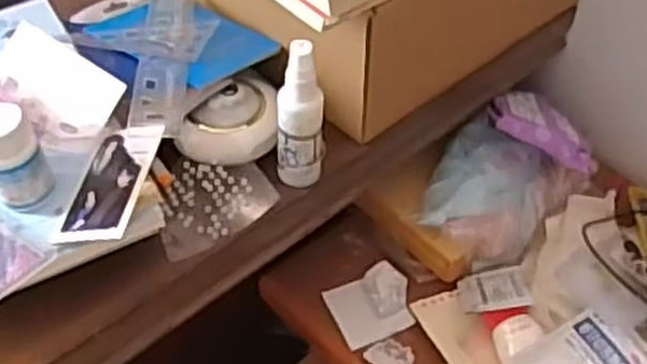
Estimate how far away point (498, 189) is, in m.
0.687
